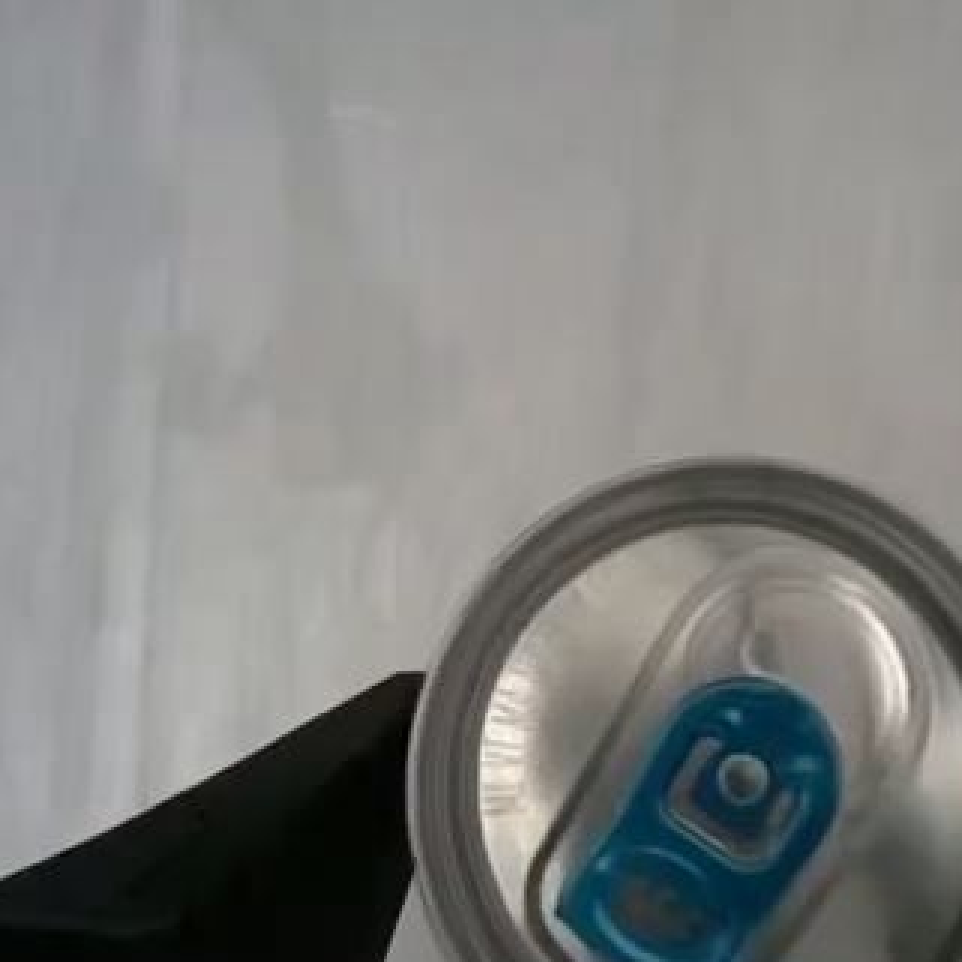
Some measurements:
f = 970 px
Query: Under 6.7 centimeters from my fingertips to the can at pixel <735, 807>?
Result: Yep.
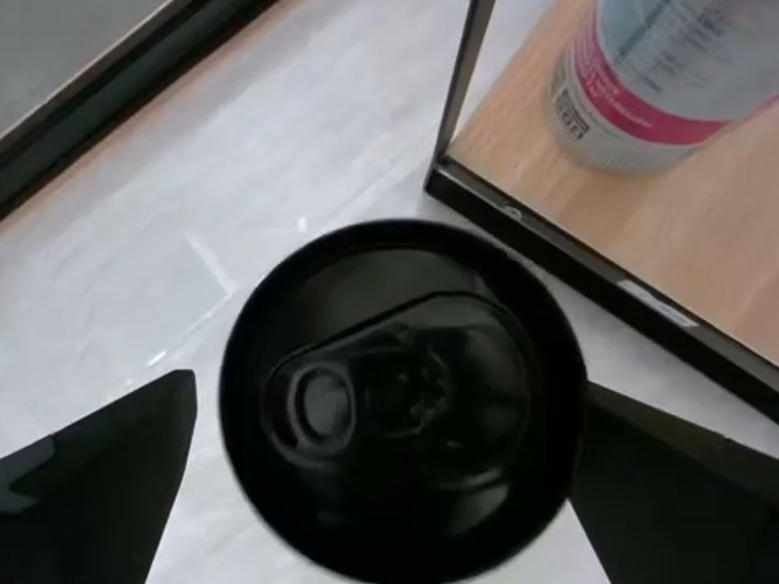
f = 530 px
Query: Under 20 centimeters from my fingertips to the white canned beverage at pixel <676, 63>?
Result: Yep.
